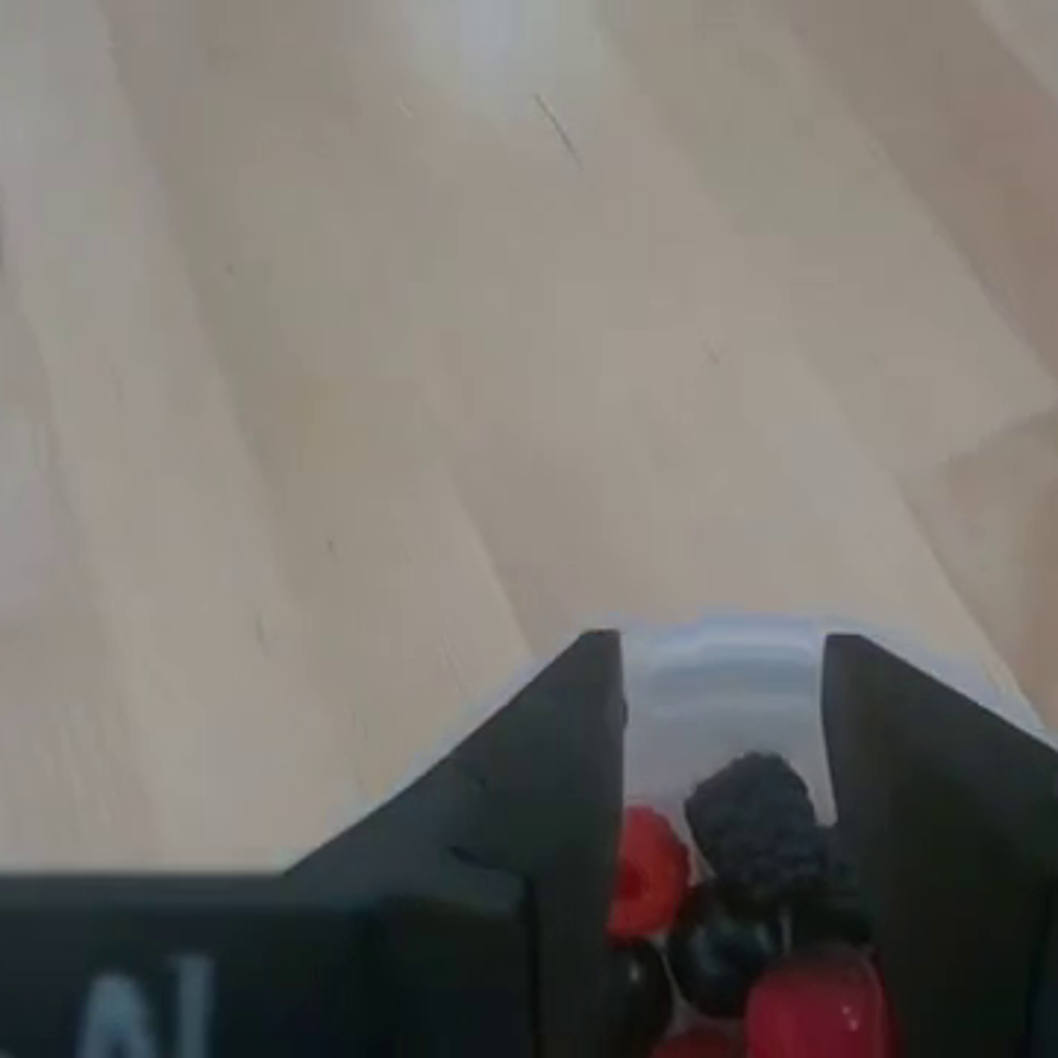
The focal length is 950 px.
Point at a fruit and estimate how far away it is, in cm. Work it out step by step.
Location: (724, 936)
Edge pixels: (694, 1005), (743, 905)
Size in the image = √((743 − 694)² + (1005 − 905)²) = 111 px
Physical size ≈ 1.9 cm
Depth = focal length × physical size / size in the image = 950 × 1.9 / 111 = 16.3 cm
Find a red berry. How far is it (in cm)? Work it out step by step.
Location: (653, 853)
Edge pixels: (643, 937), (660, 814)
Size in the image = √((660 − 643)² + (937 − 814)²) = 124 px
Physical size ≈ 2.1 cm
Depth = focal length × physical size / size in the image = 950 × 2.1 / 124 = 16.1 cm
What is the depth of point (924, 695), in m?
0.09
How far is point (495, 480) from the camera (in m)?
0.24
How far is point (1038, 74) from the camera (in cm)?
26.2
